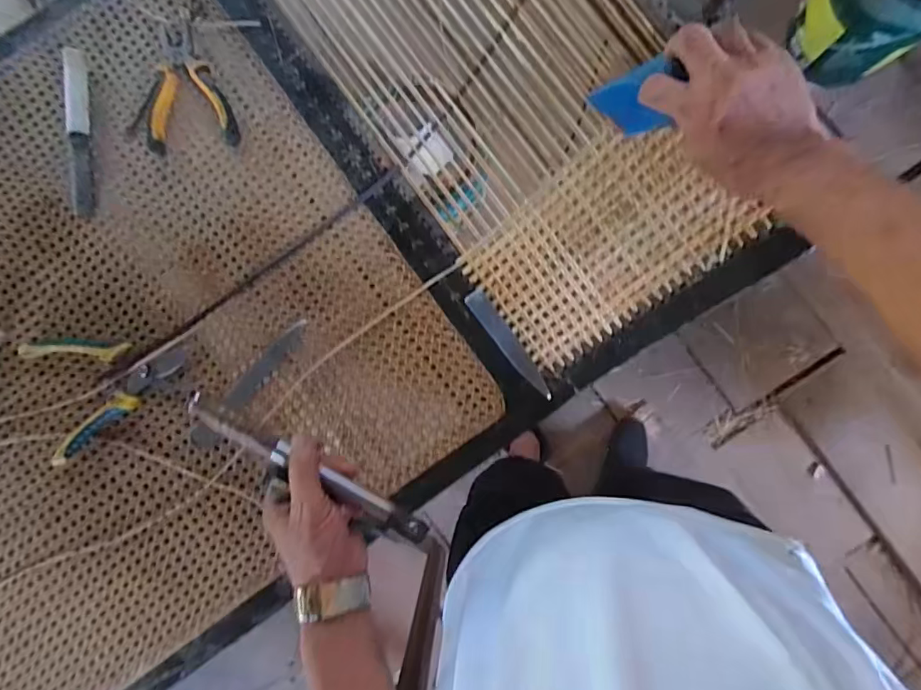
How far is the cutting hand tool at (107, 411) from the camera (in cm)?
56.2
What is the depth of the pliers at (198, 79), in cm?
58.2
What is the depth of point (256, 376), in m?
0.572
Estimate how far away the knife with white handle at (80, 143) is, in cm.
58.5
